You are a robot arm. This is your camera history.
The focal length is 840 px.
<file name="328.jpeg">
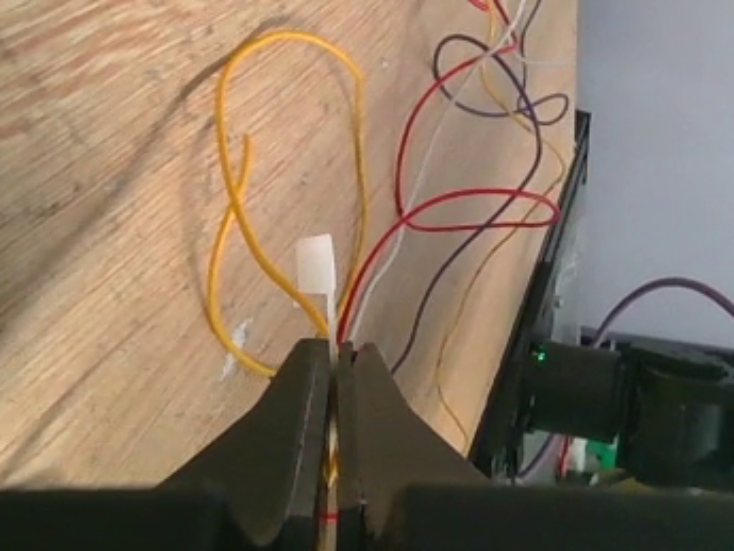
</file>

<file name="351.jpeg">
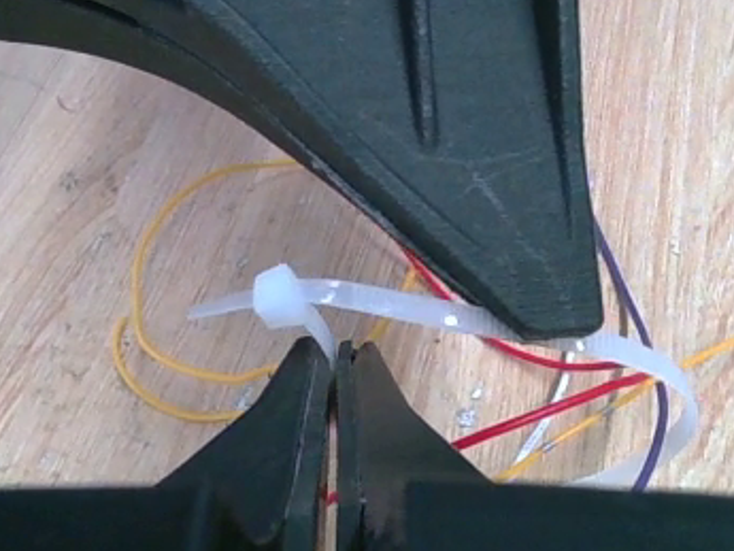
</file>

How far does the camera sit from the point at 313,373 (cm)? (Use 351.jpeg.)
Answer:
Relative to the camera, the point at 313,373 sits at a depth of 12 cm.
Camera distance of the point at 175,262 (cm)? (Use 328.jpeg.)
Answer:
The distance from the camera to the point at 175,262 is 18 cm.
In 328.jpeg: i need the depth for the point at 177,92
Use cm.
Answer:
Judging by eye, the point at 177,92 is 17 cm from the camera.
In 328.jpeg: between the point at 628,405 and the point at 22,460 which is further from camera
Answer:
Of the point at 628,405 and the point at 22,460, the more distant from the viewpoint is the point at 628,405.
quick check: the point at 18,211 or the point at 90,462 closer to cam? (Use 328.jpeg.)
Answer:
Comparing how far the point at 18,211 and the point at 90,462 are from the camera, the nearer is the point at 18,211.
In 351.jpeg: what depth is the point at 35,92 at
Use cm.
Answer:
The z-distance from the camera to the point at 35,92 is 34 cm.
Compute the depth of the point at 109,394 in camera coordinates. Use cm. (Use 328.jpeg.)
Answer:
The distance between the lens and the point at 109,394 is 16 cm.
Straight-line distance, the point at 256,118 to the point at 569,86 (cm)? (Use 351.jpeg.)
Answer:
As the crow flies, the point at 256,118 to the point at 569,86 is 5 cm.
